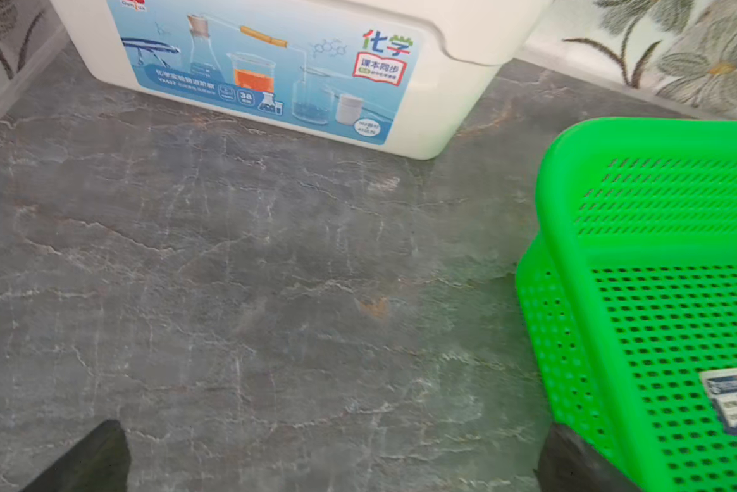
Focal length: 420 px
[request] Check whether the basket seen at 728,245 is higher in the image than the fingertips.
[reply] Yes.
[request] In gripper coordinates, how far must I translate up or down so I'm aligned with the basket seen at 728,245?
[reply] The gripper should go 79 mm down.
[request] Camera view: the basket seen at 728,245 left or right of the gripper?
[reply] Confirmed: right.
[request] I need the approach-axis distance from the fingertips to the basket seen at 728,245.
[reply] 207 mm.
